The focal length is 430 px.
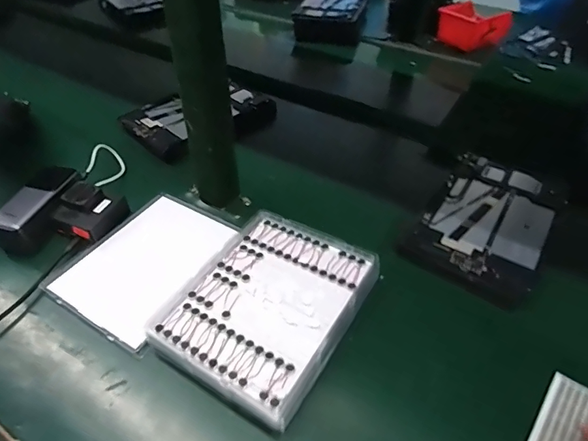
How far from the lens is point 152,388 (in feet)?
1.40

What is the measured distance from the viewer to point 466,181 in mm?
653

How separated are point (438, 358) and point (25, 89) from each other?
51.80 inches

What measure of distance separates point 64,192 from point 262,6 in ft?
3.23

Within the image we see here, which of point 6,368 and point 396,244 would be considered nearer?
point 6,368

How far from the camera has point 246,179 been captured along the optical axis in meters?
0.73

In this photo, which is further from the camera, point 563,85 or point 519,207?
point 563,85

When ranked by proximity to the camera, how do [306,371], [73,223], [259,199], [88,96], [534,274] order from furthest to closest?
[88,96]
[259,199]
[73,223]
[534,274]
[306,371]

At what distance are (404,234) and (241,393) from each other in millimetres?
304

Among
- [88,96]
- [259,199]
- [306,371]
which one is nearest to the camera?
[306,371]

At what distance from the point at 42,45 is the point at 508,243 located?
1.38 m

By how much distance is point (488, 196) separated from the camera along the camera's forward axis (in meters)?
0.63

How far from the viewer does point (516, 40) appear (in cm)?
107.5

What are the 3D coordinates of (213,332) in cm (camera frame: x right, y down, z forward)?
(-8.3, 11.5, 43.6)

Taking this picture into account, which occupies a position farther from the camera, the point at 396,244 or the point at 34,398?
the point at 396,244

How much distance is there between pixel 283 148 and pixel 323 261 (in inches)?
23.42

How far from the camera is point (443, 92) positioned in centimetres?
108.1

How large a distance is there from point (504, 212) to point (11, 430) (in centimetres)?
62.6

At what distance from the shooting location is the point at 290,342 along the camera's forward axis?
0.42 metres

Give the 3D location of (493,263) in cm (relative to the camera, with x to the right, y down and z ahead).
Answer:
(23.8, 5.2, 52.6)

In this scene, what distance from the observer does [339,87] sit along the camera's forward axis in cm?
125.3

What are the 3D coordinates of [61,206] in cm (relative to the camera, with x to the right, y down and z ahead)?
(-32.0, -1.9, 58.5)

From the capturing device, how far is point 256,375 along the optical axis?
1.323 ft
